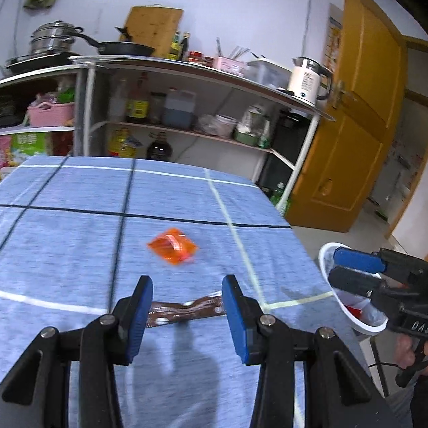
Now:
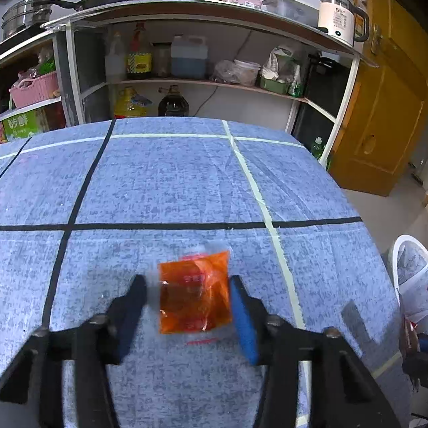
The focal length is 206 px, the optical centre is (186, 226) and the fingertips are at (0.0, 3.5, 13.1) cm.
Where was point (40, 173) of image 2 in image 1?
[90, 184]
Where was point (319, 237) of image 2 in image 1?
[258, 232]
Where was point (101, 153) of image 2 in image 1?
[131, 179]
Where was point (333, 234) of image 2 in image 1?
[268, 231]
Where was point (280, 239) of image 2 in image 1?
[236, 230]
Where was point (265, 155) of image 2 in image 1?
[230, 191]
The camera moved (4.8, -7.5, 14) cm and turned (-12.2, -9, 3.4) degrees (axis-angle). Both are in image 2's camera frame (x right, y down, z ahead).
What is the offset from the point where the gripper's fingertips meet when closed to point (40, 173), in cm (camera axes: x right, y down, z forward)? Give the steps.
Match in image 1: (90, 184)
Lens distortion: too large to triangulate
Estimated depth ≈ 19.6 cm
Right of the camera ≈ -17.4 cm
Down from the camera ≈ -6.4 cm
From the fingertips = (right, down, depth) - fingertips = (-17.4, -6.4, 19.6) - (0.0, 3.5, 13.1) = (-17.4, -9.9, 6.5) cm
Would the fingertips close on that exact spot? no
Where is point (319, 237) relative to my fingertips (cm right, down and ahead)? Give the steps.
Match in image 1: (258, 232)
Lens distortion: large, but it mostly cancels out here
With the camera's turn undone = (258, 232) rotated by (12.2, 9, -3.4) degrees = (298, 181)
Disparity in y = 181 - 237 = -56 px
Pixels from centre = 181 - 226 = -45 px
Depth = (focal length · move down - pixels from centre · move ahead) / disparity = (206 · (-7.5) - (-45) · 14) / (-56) = (-1545 - (-630)) / (-56) = -915 / (-56) = 16.3 cm
Right of the camera ≈ 12.5 cm
Down from the camera ≈ 1.0 cm
From the fingertips = (right, down, depth) - fingertips = (12.5, 1.0, 16.3) - (0.0, 3.5, 13.1) = (12.5, -2.5, 3.2) cm
Would the fingertips close on that exact spot? no
